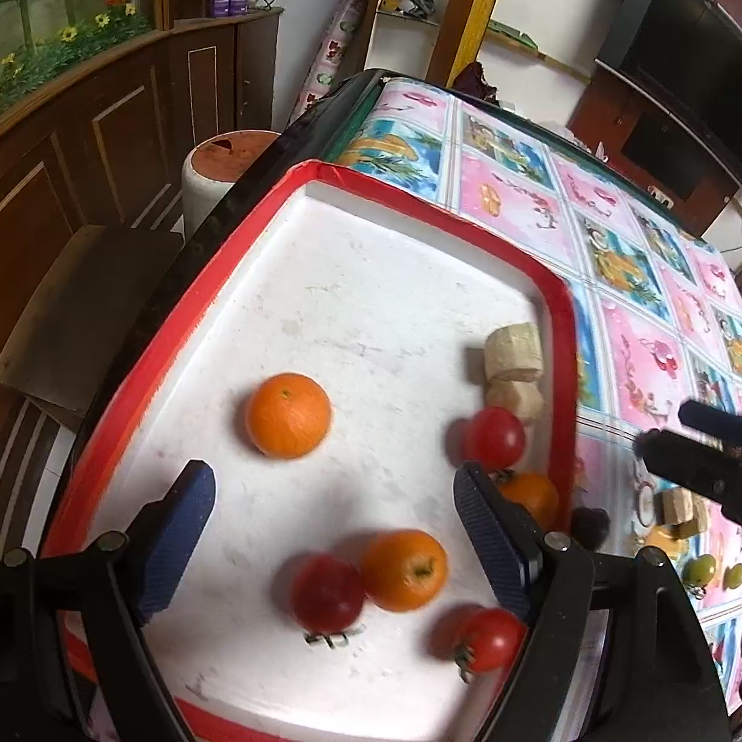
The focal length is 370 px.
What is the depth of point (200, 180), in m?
0.592
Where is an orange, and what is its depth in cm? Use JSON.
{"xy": [289, 413], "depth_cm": 13.7}
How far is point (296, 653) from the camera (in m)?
0.118
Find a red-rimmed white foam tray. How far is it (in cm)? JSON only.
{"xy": [346, 282], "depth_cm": 20.8}
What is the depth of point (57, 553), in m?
0.096
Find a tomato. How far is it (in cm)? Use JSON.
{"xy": [494, 440], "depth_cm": 15.3}
